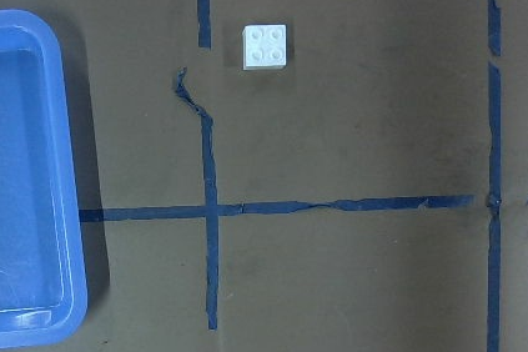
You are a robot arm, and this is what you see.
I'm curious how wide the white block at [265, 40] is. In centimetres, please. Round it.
3 centimetres
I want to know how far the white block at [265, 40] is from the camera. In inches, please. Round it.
18 inches
